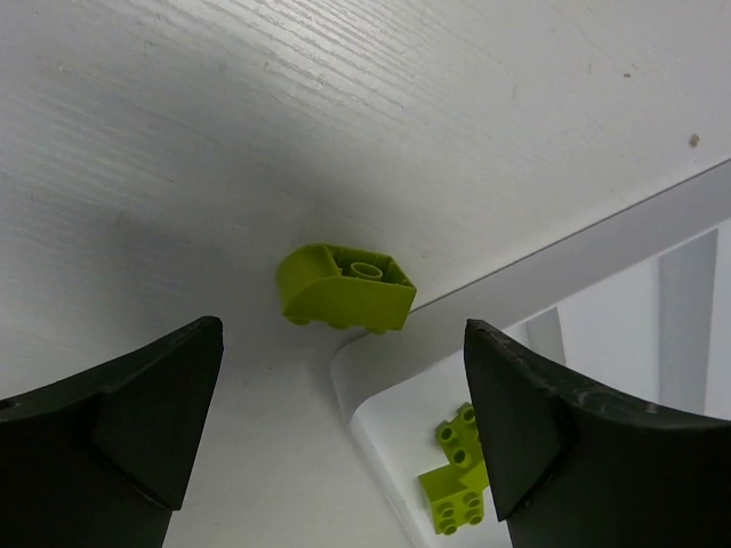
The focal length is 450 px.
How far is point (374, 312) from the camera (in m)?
0.168
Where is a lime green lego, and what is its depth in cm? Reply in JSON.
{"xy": [338, 285], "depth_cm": 16.0}
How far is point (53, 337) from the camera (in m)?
0.174
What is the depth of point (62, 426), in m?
0.065
